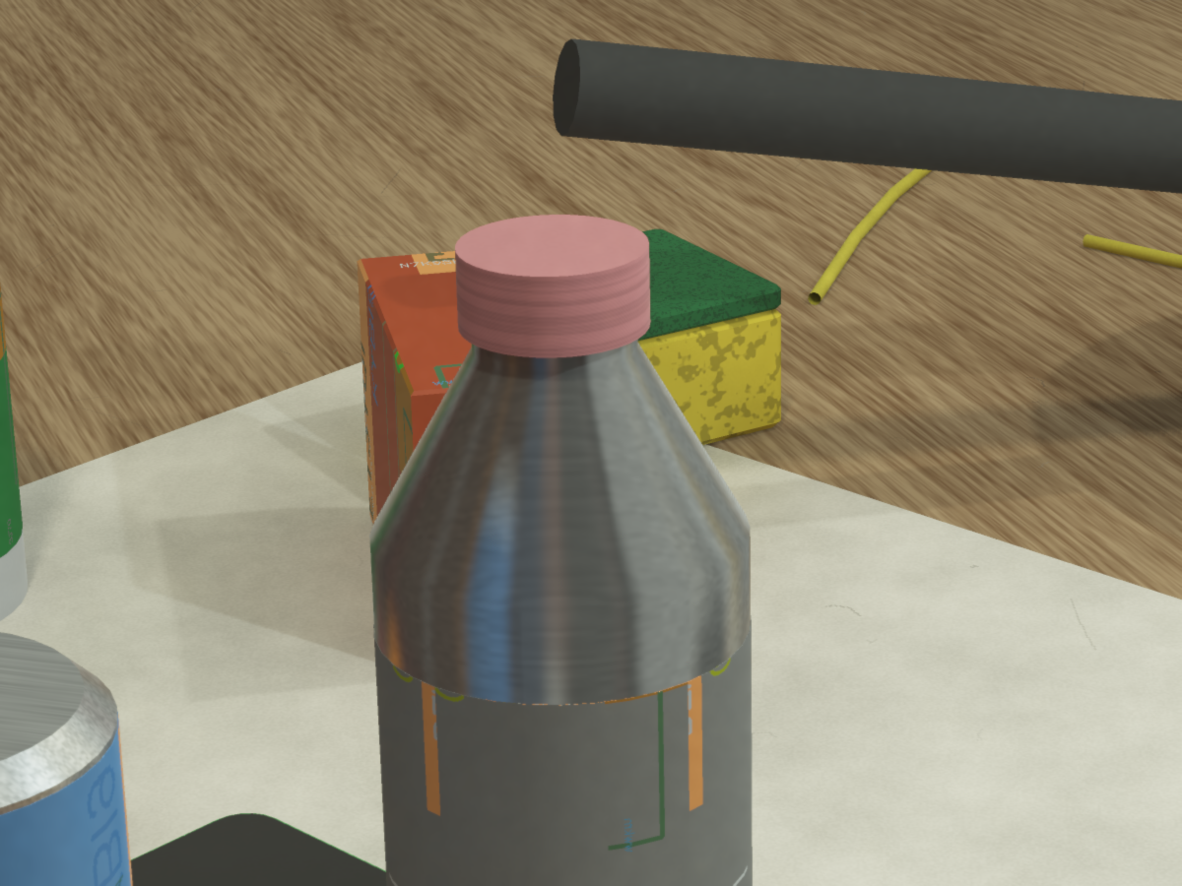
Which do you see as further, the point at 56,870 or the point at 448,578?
the point at 448,578

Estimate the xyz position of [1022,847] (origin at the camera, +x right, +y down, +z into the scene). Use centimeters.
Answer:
(8.5, 8.0, 66.4)

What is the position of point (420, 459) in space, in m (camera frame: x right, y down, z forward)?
(-0.027, 0.003, 0.528)

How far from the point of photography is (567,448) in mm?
513

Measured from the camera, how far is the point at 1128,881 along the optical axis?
651 mm

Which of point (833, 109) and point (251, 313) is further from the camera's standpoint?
point (251, 313)

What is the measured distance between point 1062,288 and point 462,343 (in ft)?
0.920

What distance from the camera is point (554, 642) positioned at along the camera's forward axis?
51.1 centimetres

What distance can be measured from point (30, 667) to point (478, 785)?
0.338 ft

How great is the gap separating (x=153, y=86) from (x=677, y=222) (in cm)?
24.6

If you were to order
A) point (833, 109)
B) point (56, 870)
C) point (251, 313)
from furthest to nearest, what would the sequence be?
point (251, 313), point (833, 109), point (56, 870)

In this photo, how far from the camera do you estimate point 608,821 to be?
524 mm

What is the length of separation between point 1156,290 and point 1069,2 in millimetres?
327

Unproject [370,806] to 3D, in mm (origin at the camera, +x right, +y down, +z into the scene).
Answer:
(-45, 74, 686)

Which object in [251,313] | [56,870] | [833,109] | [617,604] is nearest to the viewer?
[56,870]

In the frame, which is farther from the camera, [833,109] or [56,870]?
[833,109]

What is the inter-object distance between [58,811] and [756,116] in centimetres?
37.7

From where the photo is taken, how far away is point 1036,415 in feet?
2.883

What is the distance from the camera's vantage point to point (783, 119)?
0.764 m

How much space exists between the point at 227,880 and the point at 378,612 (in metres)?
0.129

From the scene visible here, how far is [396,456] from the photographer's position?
0.755 m

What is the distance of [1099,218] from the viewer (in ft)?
3.378

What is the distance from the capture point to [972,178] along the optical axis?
1.069 m
